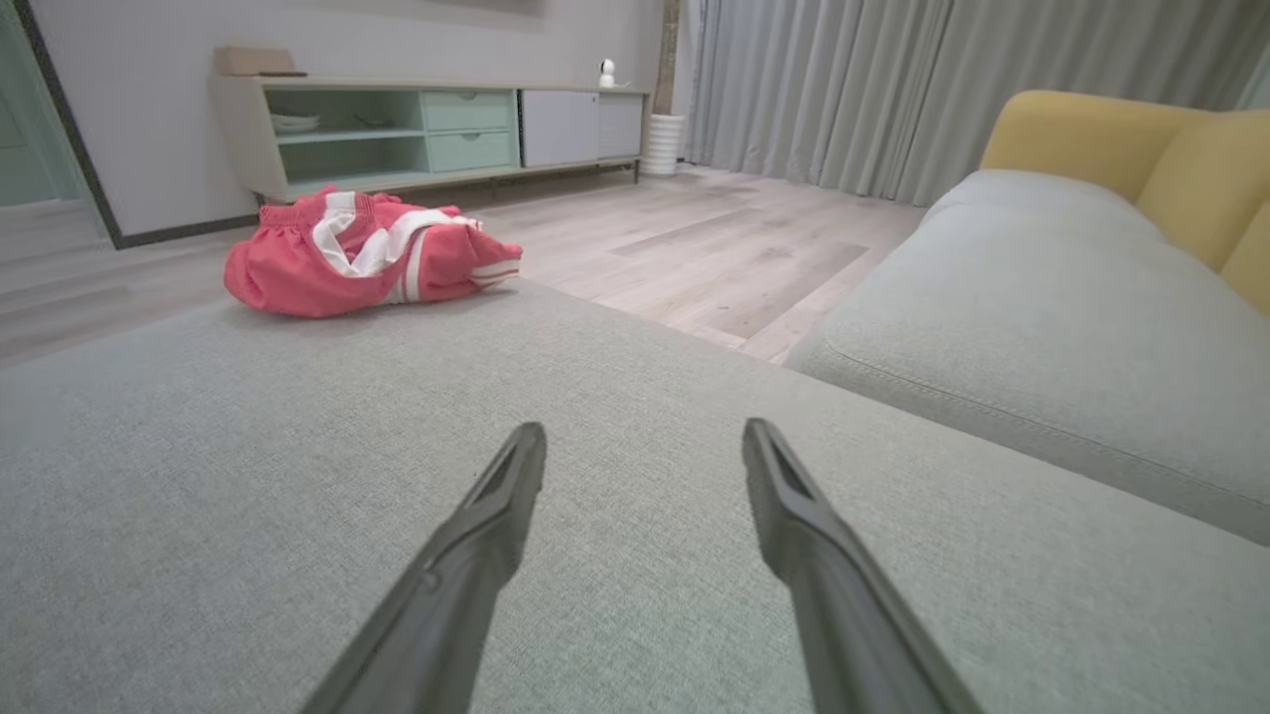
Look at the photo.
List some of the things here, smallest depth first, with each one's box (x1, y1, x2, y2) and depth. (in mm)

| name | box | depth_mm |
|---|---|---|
| red shorts | [224, 188, 522, 317] | 354 |
| yellow and gray sofa | [786, 91, 1270, 544] | 562 |
| brown box | [214, 47, 296, 75] | 1486 |
| wooden TV cabinet | [210, 75, 650, 202] | 1527 |
| white bowl | [271, 114, 320, 133] | 1582 |
| gray curtain | [688, 0, 1270, 205] | 2939 |
| white plant pot | [640, 114, 686, 177] | 3148 |

